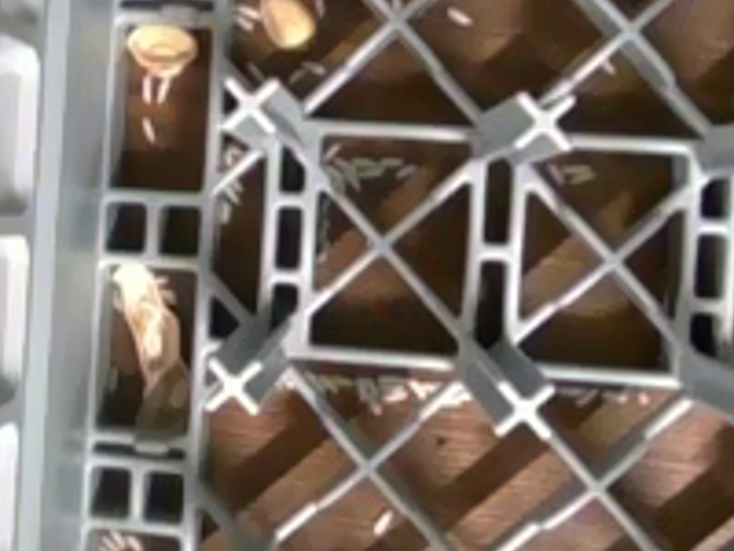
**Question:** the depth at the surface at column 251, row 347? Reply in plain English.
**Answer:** The camera is separated from the surface at column 251, row 347 by 0.292 meters.

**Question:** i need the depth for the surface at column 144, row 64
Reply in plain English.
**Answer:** Relative to the camera, the surface at column 144, row 64 sits at a depth of 0.301 meters.

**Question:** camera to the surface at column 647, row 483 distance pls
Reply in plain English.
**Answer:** From the viewpoint of this photo, the surface at column 647, row 483 is 0.311 meters away.

